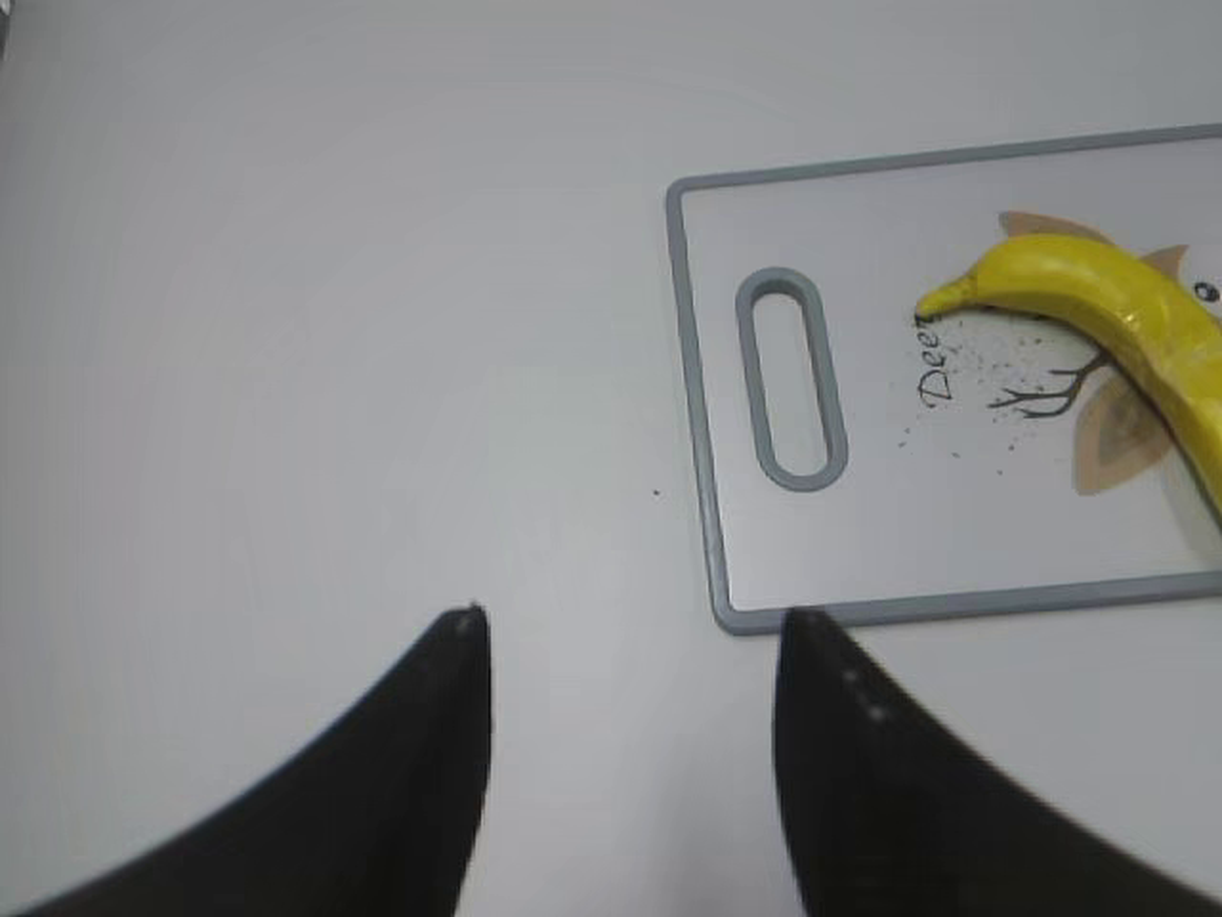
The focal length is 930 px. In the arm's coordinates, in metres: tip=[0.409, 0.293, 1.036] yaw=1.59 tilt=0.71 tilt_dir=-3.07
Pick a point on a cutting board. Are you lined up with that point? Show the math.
Cutting board: at (898, 469)
Where the gripper would land if it went straight down: (656, 748)
Offset right in the image ~ 0.104 m
Offset up in the image ~ 0.113 m
Image right, in the arm's axes = (cos(yaw), sin(yaw)) = (cos(1.59), sin(1.59)) = (-0.019, 1.000)
Image up, in the arm's axes = (-sin(yaw), cos(yaw)) = (-1.000, -0.019)
Move = offset right * image right + offset up * image up = 0.104 * (-0.019, 1.000) + 0.113 * (-1.000, -0.019) = (-0.115, 0.102) m
New position = tip + move = (0.409, 0.293) + (-0.115, 0.102) = (0.294, 0.395) m
Length of the move = sqrt((-0.115)**2 + 0.102**2) = 0.154 m
Lined up (within 0.02 m)? 0.154 >= 0.02, so no
